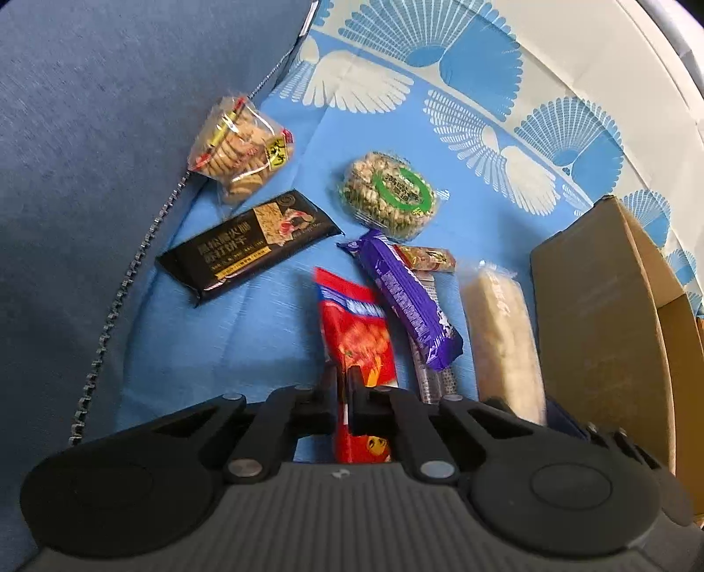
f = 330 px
lens-to-biscuit bag near (240, 150) distance - 18 centimeters.
the small candy near (427, 260) z-depth - 25 centimeters.
Distance (the purple bar near (405, 299), the silvery wrapper near (434, 379)) - 6 centimeters.
